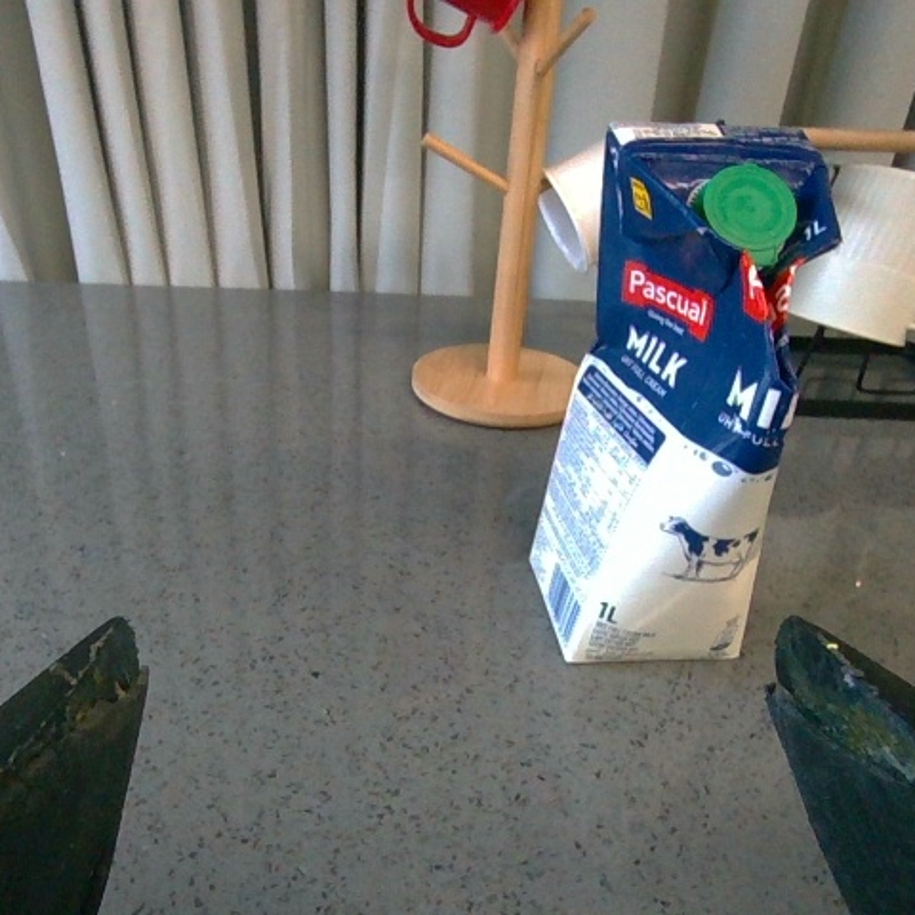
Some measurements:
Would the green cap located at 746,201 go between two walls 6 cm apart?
yes

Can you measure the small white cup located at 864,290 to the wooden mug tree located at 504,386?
22.7 cm

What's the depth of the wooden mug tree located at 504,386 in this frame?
52.3 cm

